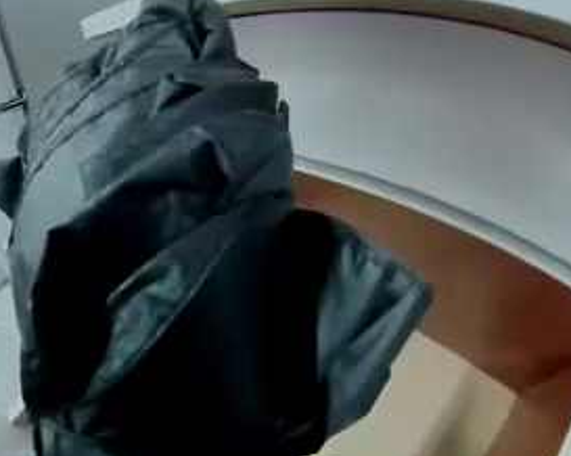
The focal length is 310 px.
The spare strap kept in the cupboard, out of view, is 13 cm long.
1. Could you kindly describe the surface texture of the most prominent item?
Creased and wrinkled
2. Check whether the point at (26,36) lies at a greater depth than the spot @ (440,419).
Yes.
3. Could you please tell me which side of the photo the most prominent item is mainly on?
The left side
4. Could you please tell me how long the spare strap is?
13 cm
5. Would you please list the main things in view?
There is a bundle of dark fabric, a pale curved surface and an orange-brown panel.
6. Need the closer of the point at (325,339) and the point at (9,63) to the camera.
The point at (325,339).
7. dist the spot @ (440,419) to the point at (9,63)?
I get 24.4 inches.
